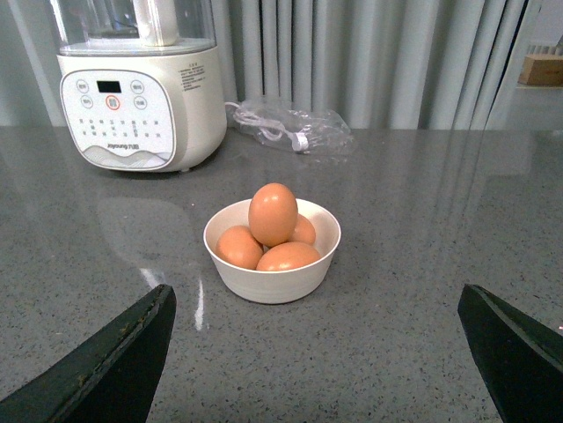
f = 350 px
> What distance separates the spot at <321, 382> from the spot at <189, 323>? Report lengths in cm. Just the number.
11.3
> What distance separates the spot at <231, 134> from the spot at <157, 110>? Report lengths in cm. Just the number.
26.2
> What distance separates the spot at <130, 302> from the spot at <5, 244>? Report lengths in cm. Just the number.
19.4
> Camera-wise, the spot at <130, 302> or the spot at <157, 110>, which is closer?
spot at <130, 302>
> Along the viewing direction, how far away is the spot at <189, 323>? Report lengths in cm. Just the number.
27.9
